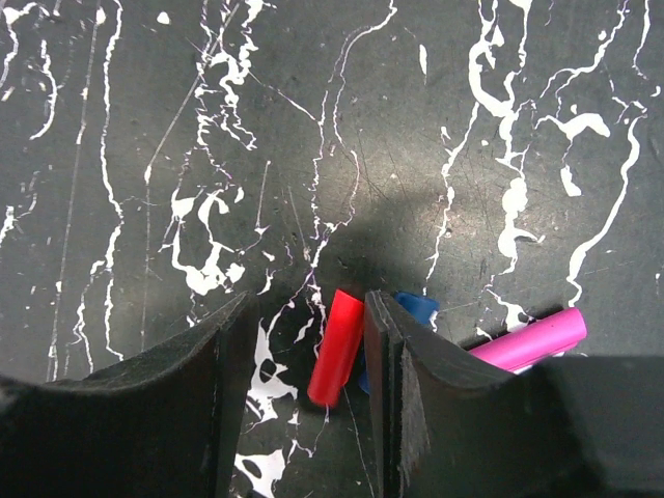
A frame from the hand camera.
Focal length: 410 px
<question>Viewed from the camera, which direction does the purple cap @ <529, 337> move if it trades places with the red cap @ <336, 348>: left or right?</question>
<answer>left</answer>
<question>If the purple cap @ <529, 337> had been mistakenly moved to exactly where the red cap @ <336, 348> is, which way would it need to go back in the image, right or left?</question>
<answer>right</answer>
